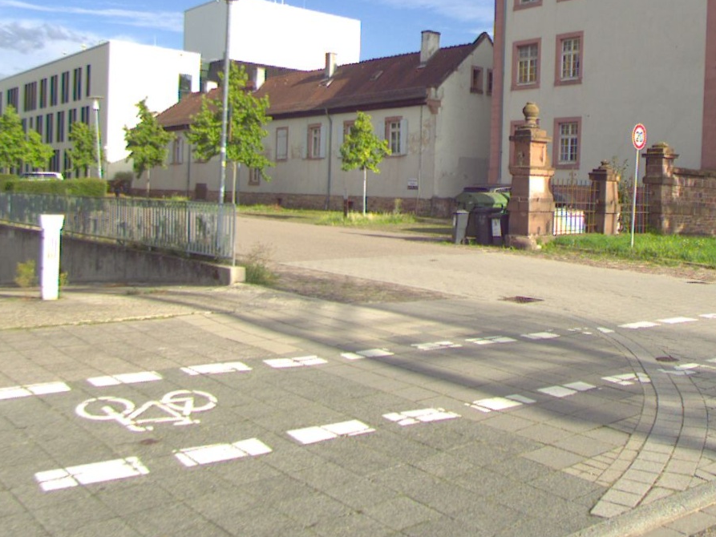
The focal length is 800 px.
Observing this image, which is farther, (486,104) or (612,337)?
(486,104)

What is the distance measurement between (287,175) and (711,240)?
30.5 metres

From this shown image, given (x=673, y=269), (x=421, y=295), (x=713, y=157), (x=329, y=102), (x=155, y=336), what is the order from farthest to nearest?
(x=329, y=102) → (x=713, y=157) → (x=673, y=269) → (x=421, y=295) → (x=155, y=336)

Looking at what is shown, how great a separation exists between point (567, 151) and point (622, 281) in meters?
20.4

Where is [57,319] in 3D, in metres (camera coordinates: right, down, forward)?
(-2.92, 0.46, 8.10)

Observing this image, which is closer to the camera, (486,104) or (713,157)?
(713,157)

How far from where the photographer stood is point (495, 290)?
11.7m

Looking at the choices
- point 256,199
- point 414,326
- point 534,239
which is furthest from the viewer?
point 256,199

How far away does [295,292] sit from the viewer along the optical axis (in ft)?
35.8

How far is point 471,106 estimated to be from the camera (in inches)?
1519

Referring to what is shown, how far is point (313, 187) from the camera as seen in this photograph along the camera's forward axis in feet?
150

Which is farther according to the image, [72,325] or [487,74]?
[487,74]

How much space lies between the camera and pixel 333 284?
11.8m

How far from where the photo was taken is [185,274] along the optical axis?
13.2 metres

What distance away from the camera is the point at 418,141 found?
38.3m

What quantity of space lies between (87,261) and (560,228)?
1222 centimetres

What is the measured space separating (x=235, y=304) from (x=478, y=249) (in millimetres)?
10403

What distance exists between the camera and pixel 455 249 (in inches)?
742

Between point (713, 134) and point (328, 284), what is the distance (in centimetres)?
1965

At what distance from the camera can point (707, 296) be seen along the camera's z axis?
1109 centimetres

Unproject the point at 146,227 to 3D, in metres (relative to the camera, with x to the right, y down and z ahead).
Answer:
(-3.79, -0.73, 14.72)

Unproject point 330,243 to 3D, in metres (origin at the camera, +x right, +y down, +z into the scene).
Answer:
(-0.64, -0.60, 19.61)

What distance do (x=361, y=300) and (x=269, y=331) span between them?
8.26 ft
